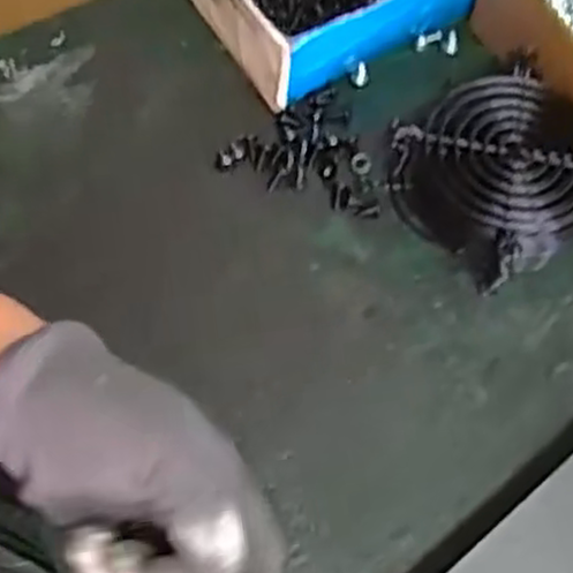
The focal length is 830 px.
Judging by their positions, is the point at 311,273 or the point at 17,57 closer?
the point at 311,273

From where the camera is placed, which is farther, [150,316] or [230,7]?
[230,7]

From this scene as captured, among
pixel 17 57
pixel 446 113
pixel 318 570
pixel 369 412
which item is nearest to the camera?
pixel 318 570

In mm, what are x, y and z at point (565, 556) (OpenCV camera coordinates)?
(120, 116, 343)

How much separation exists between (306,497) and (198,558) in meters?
0.098

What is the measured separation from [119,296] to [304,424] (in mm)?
111

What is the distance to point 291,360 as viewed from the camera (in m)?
0.398

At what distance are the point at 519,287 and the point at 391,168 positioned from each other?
9.2cm

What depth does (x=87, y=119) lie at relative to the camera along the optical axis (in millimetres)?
458

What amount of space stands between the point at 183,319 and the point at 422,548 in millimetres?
157

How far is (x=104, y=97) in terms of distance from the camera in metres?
0.466

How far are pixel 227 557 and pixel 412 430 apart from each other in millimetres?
134

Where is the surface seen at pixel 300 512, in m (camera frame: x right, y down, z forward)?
(0.006, 0.102, 0.361)

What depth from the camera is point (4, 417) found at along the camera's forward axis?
0.984ft

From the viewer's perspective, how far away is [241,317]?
0.409 m

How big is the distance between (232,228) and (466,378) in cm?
13.9

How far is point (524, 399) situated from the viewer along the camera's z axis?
0.393 m

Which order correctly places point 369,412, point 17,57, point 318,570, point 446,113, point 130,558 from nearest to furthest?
point 130,558
point 318,570
point 369,412
point 446,113
point 17,57

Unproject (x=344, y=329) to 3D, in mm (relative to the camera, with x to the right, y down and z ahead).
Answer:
(28, 22, 406)

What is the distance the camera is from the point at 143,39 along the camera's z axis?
19.09 inches

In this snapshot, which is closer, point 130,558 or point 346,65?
point 130,558

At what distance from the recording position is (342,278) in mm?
418

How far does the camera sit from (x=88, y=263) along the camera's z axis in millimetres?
415
